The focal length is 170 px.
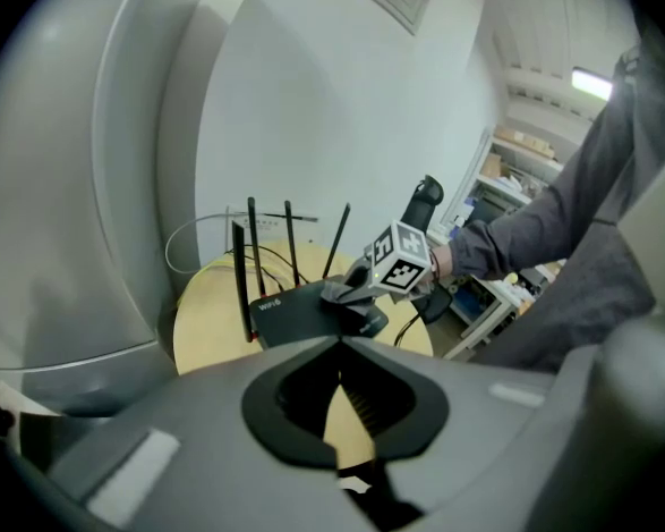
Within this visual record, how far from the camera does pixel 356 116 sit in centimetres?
42.5

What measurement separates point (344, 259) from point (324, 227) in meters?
0.152

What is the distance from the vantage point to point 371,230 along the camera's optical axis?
783 millimetres

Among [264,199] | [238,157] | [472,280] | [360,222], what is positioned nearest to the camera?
[238,157]

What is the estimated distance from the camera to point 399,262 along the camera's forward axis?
216mm

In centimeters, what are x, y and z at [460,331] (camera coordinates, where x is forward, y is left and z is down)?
(163.3, -146.9, 77.3)

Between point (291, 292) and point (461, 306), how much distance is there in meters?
2.174

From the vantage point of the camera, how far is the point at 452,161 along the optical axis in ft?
2.933

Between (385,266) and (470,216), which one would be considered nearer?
(385,266)

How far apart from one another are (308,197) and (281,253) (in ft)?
0.670

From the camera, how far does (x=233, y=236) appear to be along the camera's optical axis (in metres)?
0.164

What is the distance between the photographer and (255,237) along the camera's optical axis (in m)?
0.235

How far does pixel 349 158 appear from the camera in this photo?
0.511 metres

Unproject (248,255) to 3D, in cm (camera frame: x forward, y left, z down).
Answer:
(44.7, 23.3, -2.7)

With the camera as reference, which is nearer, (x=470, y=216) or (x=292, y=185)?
(x=292, y=185)

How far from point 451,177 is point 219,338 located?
1529 millimetres

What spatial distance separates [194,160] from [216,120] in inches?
4.53

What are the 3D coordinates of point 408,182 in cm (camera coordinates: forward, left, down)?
(71.3, -35.8, -39.5)

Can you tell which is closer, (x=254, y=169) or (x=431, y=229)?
(x=254, y=169)

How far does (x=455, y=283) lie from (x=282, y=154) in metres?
2.241

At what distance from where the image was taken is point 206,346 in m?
0.234

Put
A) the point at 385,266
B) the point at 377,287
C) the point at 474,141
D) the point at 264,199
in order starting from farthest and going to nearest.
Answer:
the point at 474,141
the point at 264,199
the point at 377,287
the point at 385,266

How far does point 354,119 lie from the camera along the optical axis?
0.430 metres
